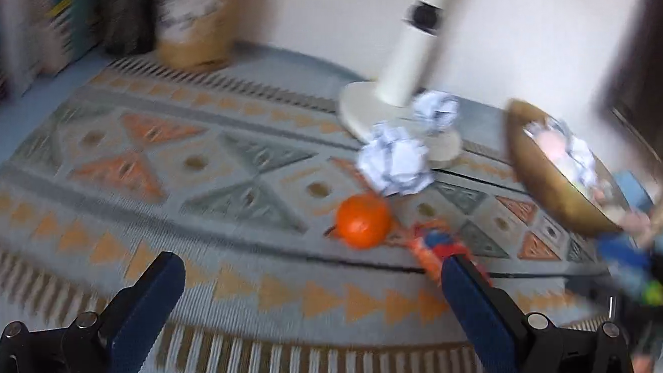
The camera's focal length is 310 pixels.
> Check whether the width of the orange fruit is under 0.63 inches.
No.
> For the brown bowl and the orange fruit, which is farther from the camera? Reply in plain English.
Between the brown bowl and the orange fruit, the object deeper in the scene is the brown bowl.
